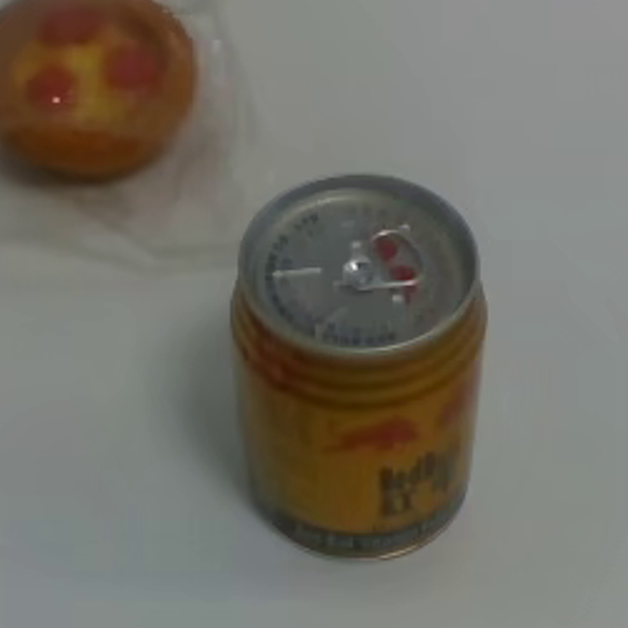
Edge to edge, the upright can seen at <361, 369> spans 6.2 cm.
